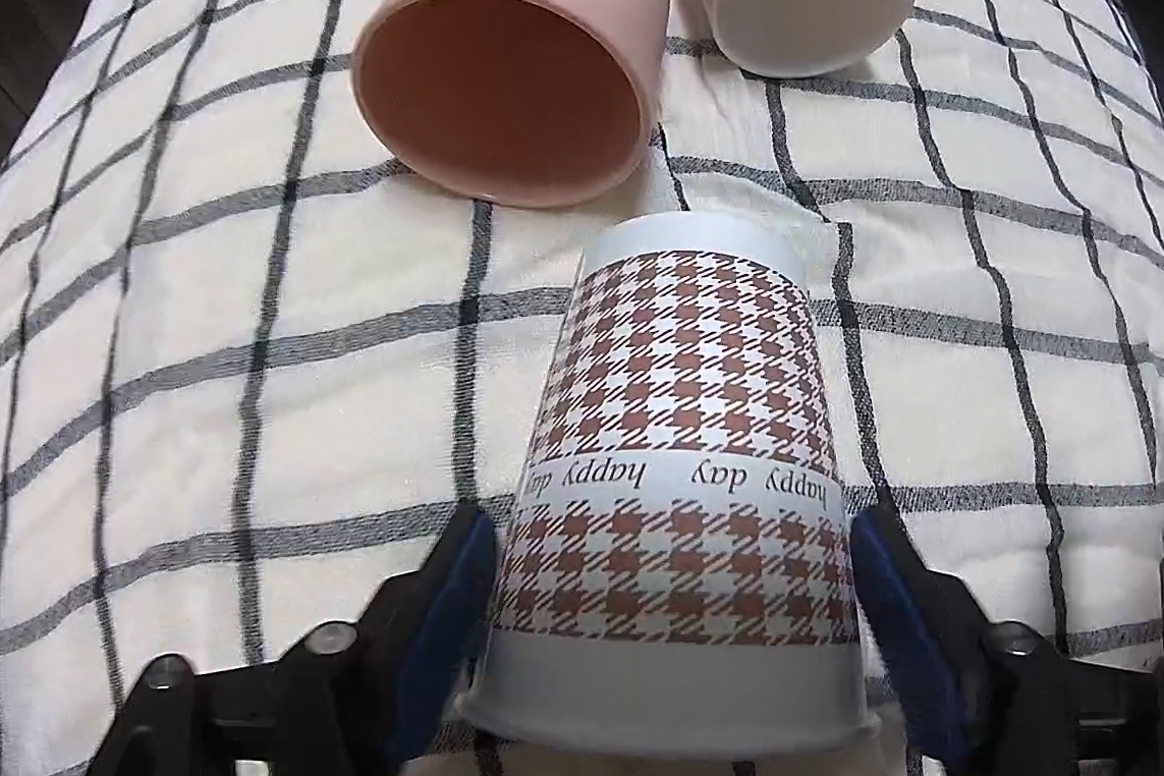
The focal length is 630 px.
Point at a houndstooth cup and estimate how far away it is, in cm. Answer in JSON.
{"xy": [685, 480], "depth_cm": 8.9}
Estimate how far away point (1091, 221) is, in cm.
20.5
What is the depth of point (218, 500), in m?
0.129
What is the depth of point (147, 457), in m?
0.128
